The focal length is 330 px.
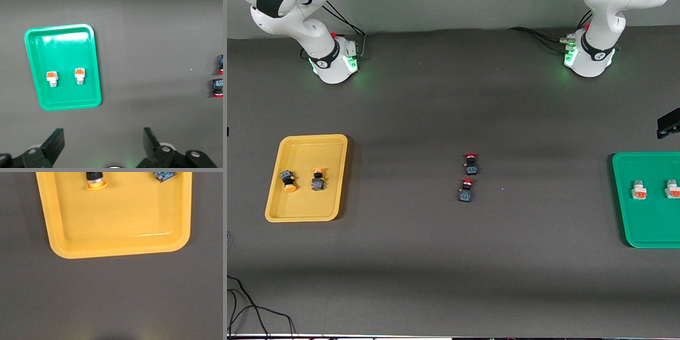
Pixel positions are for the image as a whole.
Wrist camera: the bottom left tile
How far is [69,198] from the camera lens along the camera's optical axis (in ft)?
1.987

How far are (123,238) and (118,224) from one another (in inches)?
1.23

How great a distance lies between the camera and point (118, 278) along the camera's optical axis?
702 millimetres

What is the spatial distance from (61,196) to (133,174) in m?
0.138

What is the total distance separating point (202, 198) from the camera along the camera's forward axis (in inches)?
24.05

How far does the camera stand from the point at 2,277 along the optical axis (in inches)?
27.52

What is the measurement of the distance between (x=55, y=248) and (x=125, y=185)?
0.595 feet

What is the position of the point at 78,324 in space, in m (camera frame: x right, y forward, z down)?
(-0.078, 0.768, 0.157)

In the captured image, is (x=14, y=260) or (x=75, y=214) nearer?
(x=75, y=214)

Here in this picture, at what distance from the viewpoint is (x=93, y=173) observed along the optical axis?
0.554 metres

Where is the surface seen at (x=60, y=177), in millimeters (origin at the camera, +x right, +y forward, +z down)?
(-92, 586, -142)

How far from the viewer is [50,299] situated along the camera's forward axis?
0.731 meters

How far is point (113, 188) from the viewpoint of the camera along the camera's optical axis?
59.8 centimetres

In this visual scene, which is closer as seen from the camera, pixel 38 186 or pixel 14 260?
pixel 38 186

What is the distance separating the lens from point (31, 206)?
61.7cm

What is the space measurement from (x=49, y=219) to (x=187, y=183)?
0.841ft

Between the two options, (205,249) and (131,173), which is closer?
(131,173)
